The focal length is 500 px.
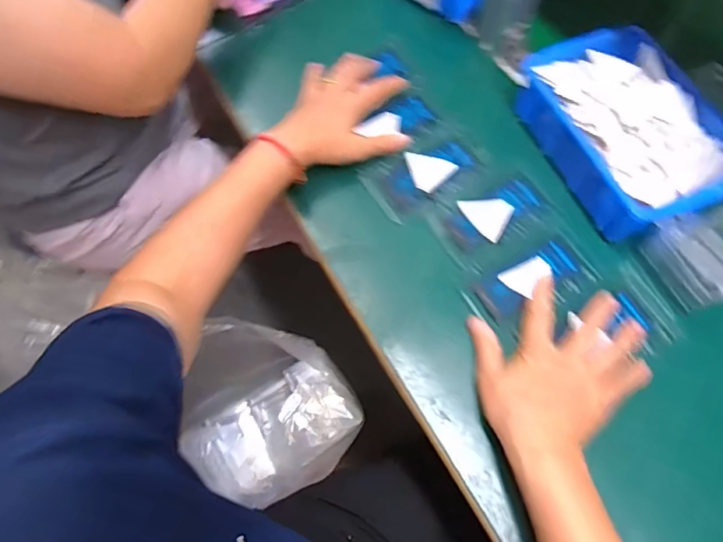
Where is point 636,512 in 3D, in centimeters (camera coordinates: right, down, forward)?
(22.3, 19.6, 41.5)

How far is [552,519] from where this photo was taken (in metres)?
0.363

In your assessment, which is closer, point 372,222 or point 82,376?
point 82,376

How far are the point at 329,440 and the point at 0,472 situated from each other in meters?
0.459

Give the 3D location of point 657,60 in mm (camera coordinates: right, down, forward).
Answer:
(295, -210, 509)

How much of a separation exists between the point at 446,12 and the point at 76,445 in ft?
1.968

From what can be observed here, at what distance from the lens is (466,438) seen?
1.424 feet

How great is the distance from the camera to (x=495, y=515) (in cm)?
41.1

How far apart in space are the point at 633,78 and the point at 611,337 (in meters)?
0.248

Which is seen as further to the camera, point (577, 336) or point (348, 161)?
point (348, 161)

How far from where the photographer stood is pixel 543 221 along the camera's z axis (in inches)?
19.75

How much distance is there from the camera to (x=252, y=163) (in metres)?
0.466

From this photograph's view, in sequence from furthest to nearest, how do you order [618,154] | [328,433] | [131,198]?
[131,198] → [328,433] → [618,154]

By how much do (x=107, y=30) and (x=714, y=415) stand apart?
0.623m

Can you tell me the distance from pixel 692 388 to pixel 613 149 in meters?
0.221

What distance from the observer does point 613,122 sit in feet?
1.558

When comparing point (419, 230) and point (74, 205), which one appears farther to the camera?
point (74, 205)

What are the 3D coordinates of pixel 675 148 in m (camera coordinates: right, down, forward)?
(0.293, -0.115, 0.479)

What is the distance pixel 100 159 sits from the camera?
0.628 m

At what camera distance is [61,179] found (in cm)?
60.8

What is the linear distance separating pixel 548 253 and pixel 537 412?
0.522 feet

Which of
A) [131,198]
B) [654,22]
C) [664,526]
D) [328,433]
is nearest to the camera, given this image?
[664,526]

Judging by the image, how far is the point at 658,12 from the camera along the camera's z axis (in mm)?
826
